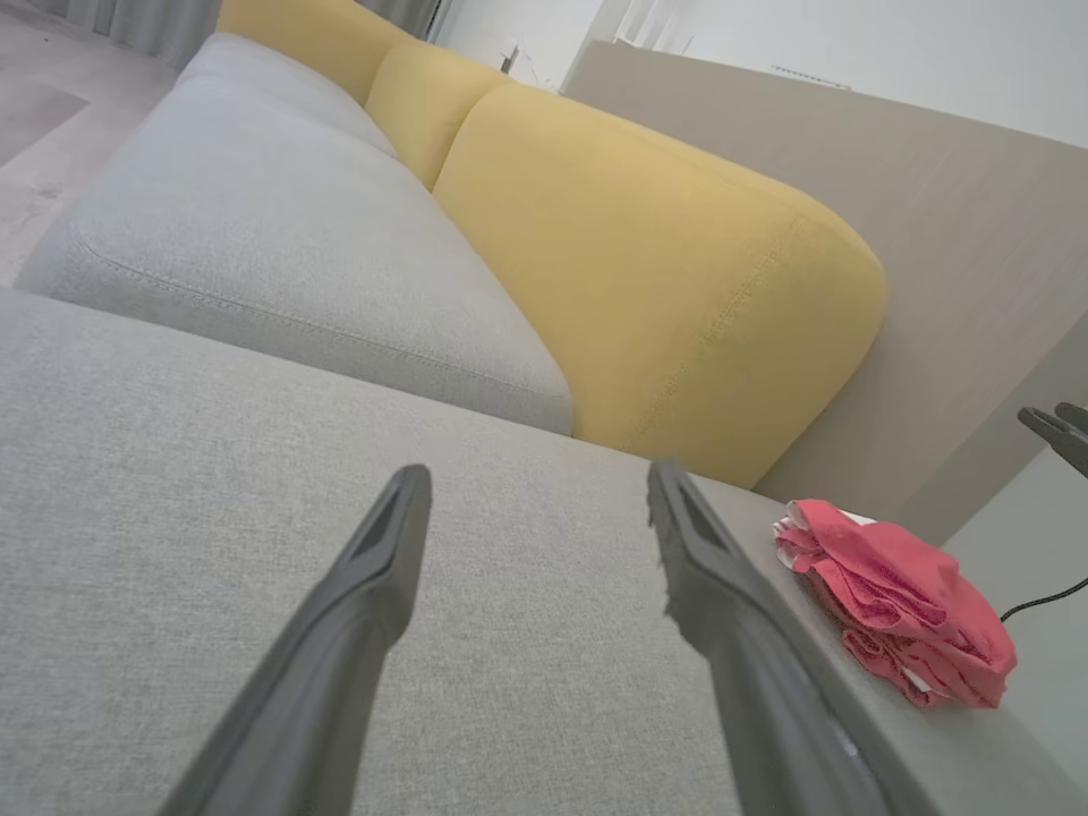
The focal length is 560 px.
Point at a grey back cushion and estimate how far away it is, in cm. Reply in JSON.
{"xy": [260, 236], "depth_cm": 53.8}
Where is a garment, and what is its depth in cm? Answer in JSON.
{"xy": [925, 636], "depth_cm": 36.5}
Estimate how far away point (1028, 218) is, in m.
0.65
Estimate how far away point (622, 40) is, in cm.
162.5
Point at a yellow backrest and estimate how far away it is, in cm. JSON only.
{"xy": [694, 281], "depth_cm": 66.6}
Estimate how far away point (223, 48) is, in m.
1.69
